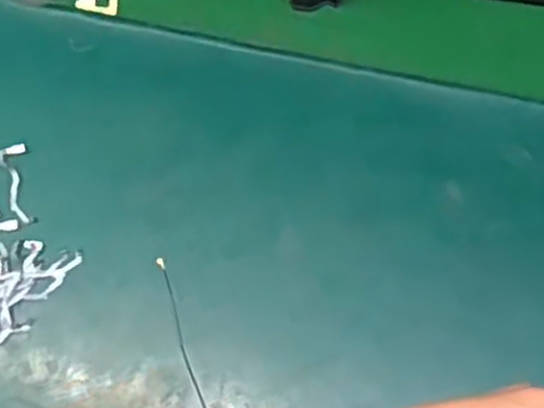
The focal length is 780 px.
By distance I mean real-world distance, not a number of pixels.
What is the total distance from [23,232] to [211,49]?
167 mm

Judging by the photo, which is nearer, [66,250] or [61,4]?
[66,250]

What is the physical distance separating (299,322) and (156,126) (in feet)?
0.516

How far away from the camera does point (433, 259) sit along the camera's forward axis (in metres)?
0.464

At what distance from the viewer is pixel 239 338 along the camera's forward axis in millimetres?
460

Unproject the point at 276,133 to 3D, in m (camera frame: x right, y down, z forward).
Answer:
(0.003, -0.045, 0.500)

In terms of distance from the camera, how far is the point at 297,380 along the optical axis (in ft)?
1.472

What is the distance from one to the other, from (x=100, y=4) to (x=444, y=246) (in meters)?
0.284

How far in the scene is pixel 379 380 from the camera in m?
0.446

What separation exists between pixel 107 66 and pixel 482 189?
10.00 inches

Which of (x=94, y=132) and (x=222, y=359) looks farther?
(x=94, y=132)

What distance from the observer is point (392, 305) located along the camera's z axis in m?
0.460

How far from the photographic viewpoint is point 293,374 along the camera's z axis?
1.477 feet

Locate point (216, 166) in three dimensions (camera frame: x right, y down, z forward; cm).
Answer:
(-3.5, -2.4, 49.8)

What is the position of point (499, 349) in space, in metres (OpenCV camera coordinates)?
(0.130, 0.083, 0.447)

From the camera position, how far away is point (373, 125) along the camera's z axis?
48.9 cm

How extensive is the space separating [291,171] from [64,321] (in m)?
0.165

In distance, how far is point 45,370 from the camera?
17.60 inches

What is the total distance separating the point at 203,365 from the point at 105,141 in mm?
158

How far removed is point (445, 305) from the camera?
457mm

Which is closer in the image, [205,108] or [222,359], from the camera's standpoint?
[222,359]
